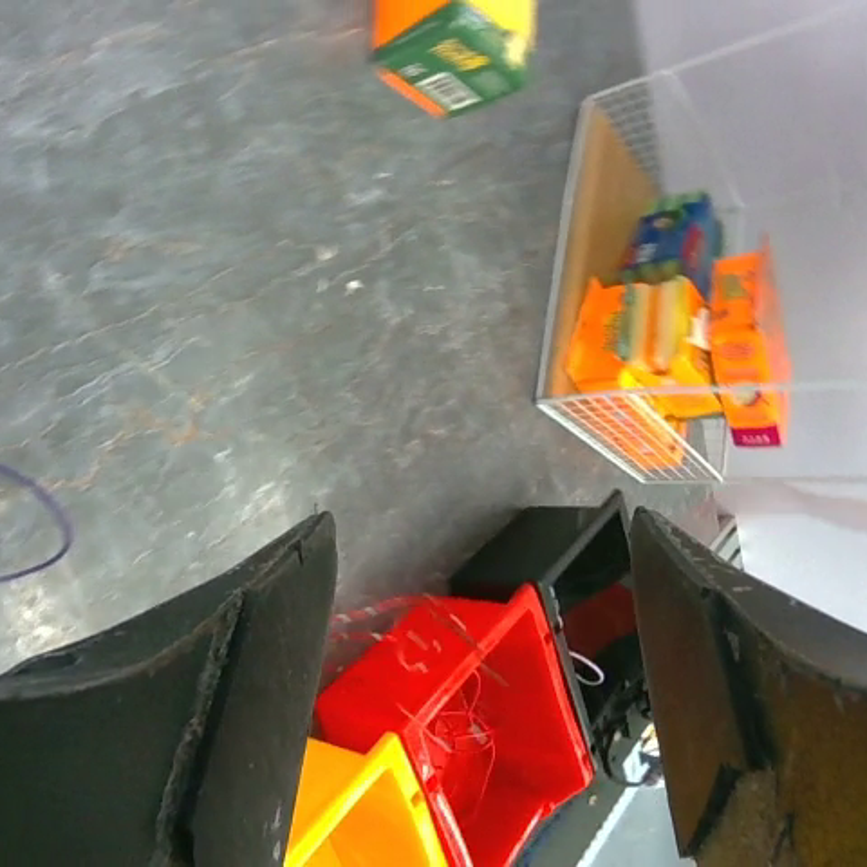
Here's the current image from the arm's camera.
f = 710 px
<question>Between the sponge box at (454, 55) and the red bin at (447, 690), which object is the farther one from the gripper's fingertips?</question>
<answer>The sponge box</answer>
<question>Regarding the picture, is the sponge box at (454, 55) down or up from the yellow bin at (369, 817)?</question>
<answer>Up</answer>
<question>Hey, can you tell whether the gripper is left or right of the yellow bin at (369, 817) in this picture?</question>
<answer>Right</answer>
